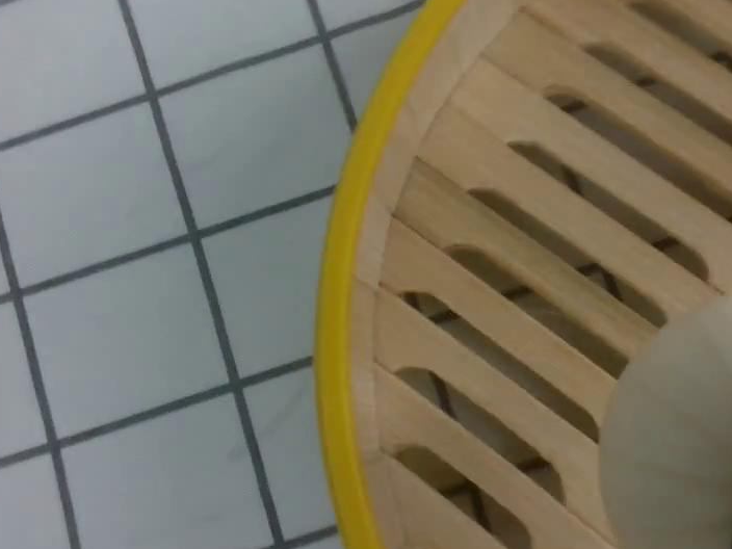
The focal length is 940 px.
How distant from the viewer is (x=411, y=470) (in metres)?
0.20

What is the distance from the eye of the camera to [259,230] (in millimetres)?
247

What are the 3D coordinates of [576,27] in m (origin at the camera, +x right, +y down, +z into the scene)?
(0.048, -0.057, 0.212)

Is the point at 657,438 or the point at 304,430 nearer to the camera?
the point at 657,438

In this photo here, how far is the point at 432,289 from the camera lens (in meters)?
0.21

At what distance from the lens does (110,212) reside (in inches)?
10.02

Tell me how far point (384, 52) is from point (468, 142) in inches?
2.00

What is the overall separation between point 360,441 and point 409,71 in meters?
0.07

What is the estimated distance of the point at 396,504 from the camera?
19.4 cm

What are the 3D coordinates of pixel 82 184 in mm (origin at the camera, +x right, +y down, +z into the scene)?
(-74, -24, 257)

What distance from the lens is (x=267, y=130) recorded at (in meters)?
0.25

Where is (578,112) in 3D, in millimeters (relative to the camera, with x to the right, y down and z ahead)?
(50, -38, 217)

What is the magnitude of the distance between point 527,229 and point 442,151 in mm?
26

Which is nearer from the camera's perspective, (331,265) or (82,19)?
(331,265)

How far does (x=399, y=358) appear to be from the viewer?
205 millimetres

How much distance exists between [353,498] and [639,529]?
6.0cm

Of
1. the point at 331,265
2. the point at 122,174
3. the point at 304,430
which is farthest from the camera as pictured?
the point at 122,174

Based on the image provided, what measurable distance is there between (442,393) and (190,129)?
102 mm

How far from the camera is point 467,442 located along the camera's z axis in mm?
198

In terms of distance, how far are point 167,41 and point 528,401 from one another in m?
0.14

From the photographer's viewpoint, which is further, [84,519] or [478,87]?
[84,519]

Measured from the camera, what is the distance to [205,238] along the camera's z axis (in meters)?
0.25

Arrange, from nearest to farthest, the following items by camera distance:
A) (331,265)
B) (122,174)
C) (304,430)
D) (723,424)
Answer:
(723,424) < (331,265) < (304,430) < (122,174)
